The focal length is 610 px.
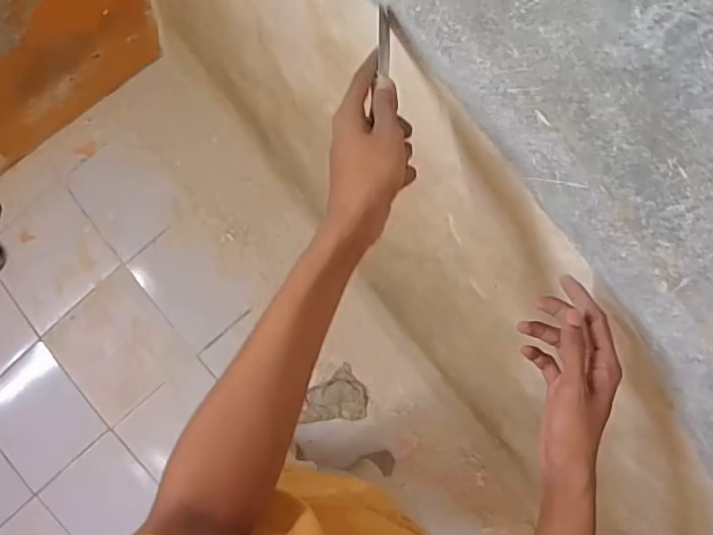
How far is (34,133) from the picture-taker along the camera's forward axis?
1.434 metres

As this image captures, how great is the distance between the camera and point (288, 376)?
42.8 centimetres

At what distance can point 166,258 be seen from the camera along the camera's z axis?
5.127ft

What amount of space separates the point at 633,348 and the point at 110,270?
1.341 metres

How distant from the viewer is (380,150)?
45.8cm

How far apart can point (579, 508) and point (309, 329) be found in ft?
0.850

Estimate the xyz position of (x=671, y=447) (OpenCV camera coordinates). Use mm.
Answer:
(361, 208, 613)

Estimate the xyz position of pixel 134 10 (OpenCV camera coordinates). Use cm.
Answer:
(-54.6, -63.0, 133.4)

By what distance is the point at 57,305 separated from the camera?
149.6 cm

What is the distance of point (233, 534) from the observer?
39.6cm

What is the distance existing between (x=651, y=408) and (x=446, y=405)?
975 mm

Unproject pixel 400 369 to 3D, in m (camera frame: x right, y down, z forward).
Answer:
(0.114, 0.263, 1.564)

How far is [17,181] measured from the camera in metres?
1.496

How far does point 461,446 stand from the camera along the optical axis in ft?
5.132

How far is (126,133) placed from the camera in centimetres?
155.1
